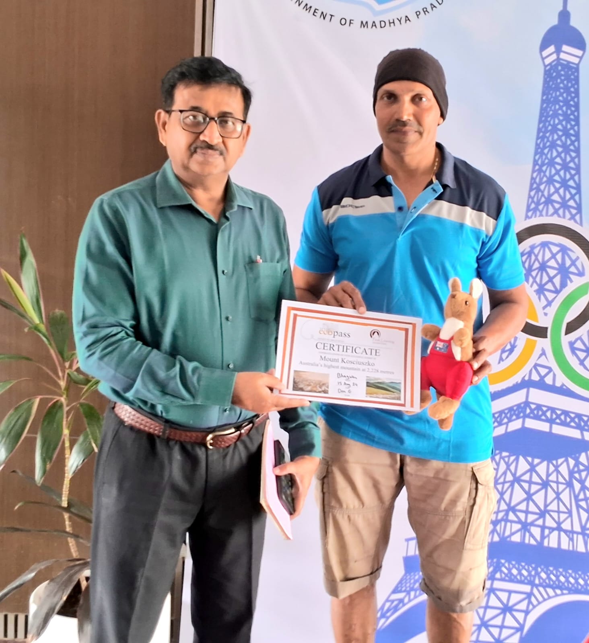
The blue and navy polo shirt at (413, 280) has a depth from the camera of 1.69 m.
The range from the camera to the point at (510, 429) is 2.08 m.
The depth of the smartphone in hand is 1.56 m.
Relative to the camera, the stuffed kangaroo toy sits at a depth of 1.56 m.
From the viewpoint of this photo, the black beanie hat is 1.66 m away.
